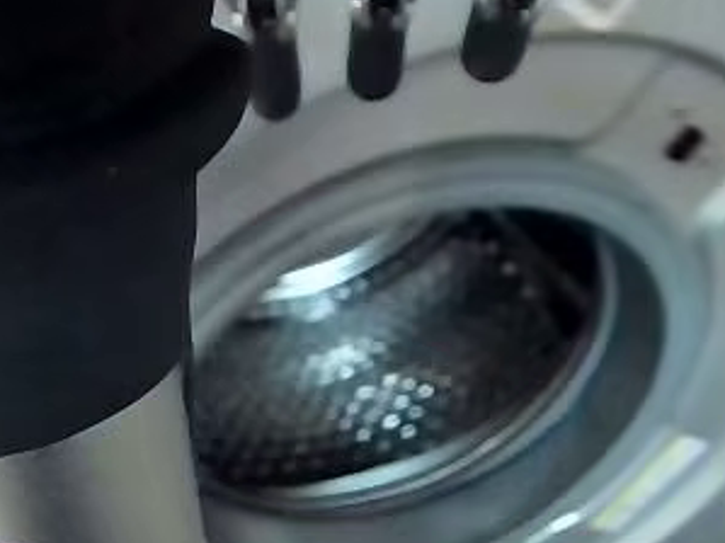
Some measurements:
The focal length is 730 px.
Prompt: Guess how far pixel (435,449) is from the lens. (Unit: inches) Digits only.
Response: 20.8

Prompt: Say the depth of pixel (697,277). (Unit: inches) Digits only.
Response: 15.6

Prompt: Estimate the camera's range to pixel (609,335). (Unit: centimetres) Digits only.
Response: 47.3

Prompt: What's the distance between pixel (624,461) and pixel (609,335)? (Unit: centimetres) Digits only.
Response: 10.1

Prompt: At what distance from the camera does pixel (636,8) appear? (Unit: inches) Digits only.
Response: 10.8

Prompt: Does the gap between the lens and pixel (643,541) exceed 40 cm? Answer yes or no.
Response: Yes.

